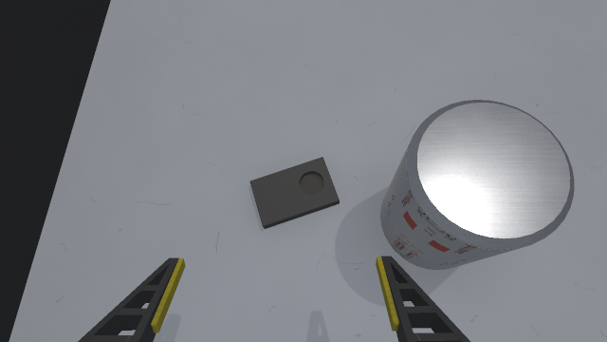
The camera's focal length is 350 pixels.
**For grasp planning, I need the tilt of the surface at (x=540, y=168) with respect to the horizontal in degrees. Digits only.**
0

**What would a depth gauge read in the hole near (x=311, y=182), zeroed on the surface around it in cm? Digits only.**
0.6

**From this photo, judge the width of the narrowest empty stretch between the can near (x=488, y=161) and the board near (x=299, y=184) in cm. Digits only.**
3.1

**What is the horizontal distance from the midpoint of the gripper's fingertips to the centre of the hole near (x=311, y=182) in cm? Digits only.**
6.9

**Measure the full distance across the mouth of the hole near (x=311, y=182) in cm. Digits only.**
1.9

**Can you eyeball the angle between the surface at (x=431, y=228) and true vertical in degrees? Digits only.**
0

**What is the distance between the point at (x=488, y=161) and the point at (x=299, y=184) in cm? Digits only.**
14.2

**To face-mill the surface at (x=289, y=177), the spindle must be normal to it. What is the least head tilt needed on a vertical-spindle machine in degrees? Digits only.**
0

